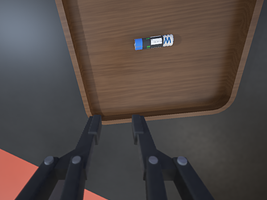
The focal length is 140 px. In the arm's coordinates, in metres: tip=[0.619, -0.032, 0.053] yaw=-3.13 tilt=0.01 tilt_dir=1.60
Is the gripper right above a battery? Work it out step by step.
Battery: at (153, 42)
Where the gripper would land: (118, 79)
Error right in the picture ~ 0.049 m
Error up in the picture ~ 0.054 m
Picture right, in the arm's axes = (cos(yaw), sin(yaw)) = (cos(-3.13), sin(-3.13)) = (-1.000, -0.012)
Picture up, in the arm's axes = (-sin(yaw), cos(yaw)) = (0.012, -1.000)
Move = error right * picture right + error up * picture up = 0.049 * (-1.000, -0.012) + 0.054 * (0.012, -1.000) = (-0.048, -0.055) m
Goal = tip + move = (0.619, -0.032) + (-0.048, -0.055) = (0.571, -0.087) m
Distance to move = sqrt((-0.048)**2 + (-0.055)**2) = 0.073 m
Lined up (within 0.02 m)? 0.073 >= 0.02, so no
